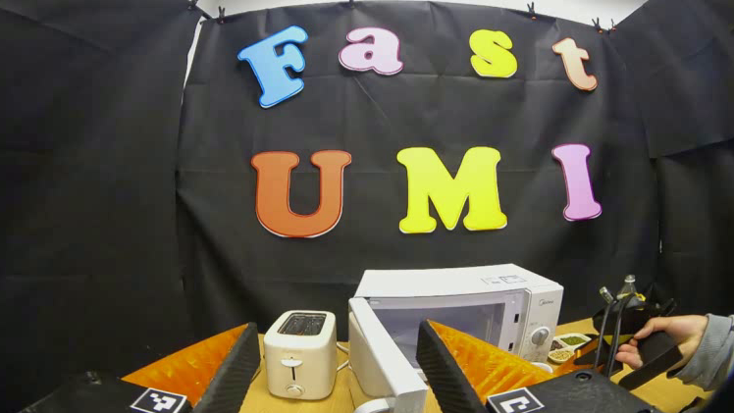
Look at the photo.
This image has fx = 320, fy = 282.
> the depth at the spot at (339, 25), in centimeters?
95.2
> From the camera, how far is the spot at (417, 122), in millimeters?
925
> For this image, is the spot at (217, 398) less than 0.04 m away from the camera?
No
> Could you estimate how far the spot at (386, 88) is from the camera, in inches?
36.6
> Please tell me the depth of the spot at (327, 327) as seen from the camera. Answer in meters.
0.534
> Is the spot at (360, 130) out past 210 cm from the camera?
No
